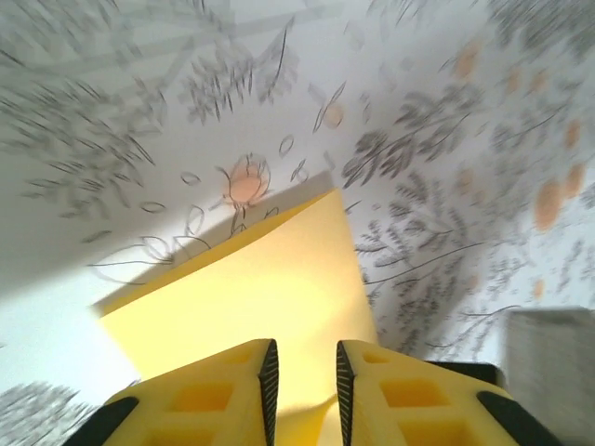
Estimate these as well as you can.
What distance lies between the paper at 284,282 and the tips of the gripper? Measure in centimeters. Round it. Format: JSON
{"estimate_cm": 6}
